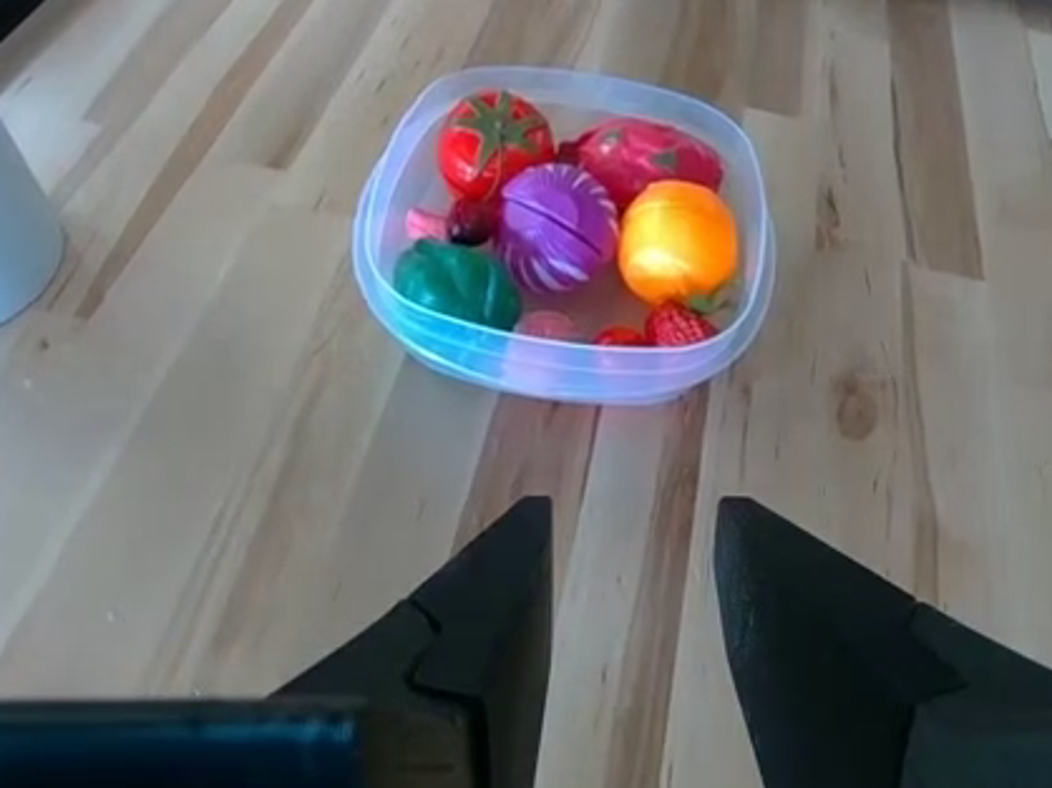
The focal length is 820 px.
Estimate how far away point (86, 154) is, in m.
0.386
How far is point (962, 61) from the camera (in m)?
0.513
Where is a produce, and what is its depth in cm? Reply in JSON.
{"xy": [595, 227], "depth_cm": 33.3}
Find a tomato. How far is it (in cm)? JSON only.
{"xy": [497, 134], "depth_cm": 35.3}
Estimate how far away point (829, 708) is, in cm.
7.1
